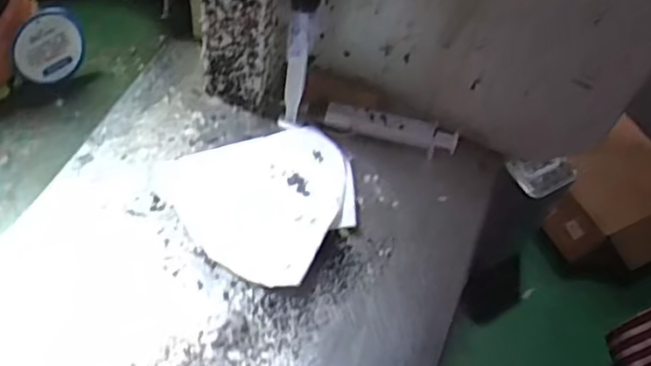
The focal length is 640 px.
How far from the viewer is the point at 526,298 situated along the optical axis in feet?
4.17

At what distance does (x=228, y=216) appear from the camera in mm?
366

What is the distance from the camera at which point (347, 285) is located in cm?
35.0

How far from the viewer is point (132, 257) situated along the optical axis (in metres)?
0.35

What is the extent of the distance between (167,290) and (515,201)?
2.893 ft

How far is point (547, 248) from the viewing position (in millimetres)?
1289

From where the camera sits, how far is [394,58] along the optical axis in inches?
15.16

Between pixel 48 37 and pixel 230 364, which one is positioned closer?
pixel 230 364

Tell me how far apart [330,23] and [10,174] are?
219mm

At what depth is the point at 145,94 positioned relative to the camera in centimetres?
41.1

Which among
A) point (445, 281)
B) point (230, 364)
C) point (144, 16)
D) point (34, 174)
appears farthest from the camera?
point (144, 16)

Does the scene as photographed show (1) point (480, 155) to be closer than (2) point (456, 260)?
No

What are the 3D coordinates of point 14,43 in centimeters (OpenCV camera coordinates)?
(-19.1, -8.6, 39.5)

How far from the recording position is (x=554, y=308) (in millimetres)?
1270

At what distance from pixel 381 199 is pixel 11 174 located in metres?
0.23

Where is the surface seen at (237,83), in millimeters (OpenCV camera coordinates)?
(-54, -61, 397)

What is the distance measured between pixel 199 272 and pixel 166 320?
0.104 ft

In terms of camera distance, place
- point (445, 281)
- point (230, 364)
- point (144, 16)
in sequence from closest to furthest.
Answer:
point (230, 364) → point (445, 281) → point (144, 16)

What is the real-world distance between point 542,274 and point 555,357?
0.537ft

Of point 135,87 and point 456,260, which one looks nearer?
point 456,260

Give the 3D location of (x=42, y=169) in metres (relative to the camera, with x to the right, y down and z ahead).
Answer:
(-0.177, -0.008, 0.403)

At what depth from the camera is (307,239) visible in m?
0.35

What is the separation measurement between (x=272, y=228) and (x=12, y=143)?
0.19 metres
